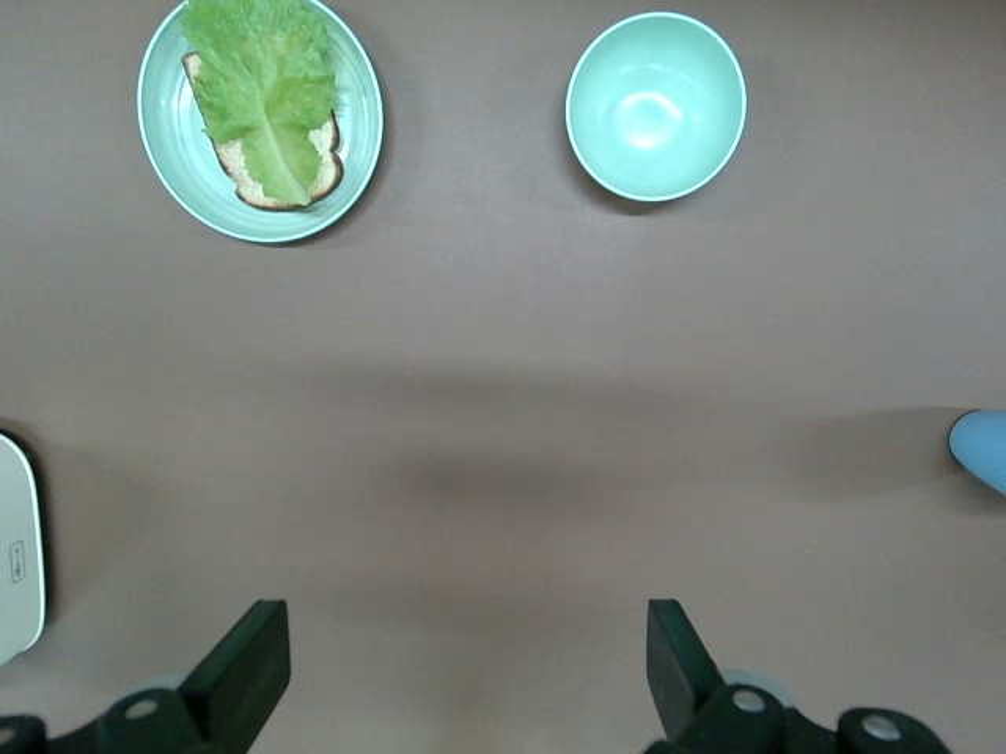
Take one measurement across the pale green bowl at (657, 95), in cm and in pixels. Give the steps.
Actual span ~ 13.6 cm
Edges: (566, 106), (745, 106)
Span in the image = 745 - 566 = 179 px
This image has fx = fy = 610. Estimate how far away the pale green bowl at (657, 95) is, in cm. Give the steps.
Distance from the camera = focal length * actual span / span in the image = 610 * 13.6 / 179 = 46.3 cm
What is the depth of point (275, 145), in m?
0.485
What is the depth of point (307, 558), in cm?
59.3
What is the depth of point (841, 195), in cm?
51.9
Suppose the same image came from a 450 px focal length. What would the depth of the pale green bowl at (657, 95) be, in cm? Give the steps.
Distance from the camera = focal length * actual span / span in the image = 450 * 13.6 / 179 = 34.2 cm
